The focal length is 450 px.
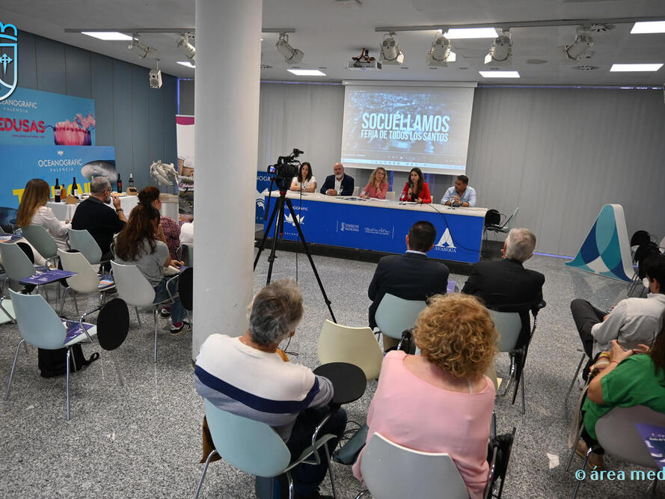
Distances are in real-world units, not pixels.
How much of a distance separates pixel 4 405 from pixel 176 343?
1.29m

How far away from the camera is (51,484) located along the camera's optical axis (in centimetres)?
218

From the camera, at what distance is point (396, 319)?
3012 mm

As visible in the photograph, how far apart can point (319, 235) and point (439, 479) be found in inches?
233

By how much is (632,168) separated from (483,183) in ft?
8.47

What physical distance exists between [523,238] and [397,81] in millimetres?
7125

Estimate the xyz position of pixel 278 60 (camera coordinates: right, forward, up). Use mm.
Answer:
(-932, 7773, 3269)

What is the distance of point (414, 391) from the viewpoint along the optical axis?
5.06 feet

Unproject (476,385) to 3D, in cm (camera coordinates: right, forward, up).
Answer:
(50, 159, -48)

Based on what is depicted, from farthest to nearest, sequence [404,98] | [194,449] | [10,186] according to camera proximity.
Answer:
1. [404,98]
2. [10,186]
3. [194,449]

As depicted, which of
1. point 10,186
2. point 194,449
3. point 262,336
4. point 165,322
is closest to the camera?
point 262,336

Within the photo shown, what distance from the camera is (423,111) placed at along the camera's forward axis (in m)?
9.27

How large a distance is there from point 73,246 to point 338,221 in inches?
150

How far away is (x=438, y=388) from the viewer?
153cm

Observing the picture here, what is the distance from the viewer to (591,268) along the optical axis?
7003 millimetres

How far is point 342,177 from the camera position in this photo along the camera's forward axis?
7878 mm

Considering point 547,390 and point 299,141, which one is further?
point 299,141

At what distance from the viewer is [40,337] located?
8.88 feet

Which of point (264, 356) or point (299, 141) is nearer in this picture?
point (264, 356)

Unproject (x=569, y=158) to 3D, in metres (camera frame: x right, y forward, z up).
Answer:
(4.53, 8.68, 1.74)

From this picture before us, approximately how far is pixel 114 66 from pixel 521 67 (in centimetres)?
742

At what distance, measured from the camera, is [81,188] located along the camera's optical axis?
8.09 m

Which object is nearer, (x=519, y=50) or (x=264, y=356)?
(x=264, y=356)
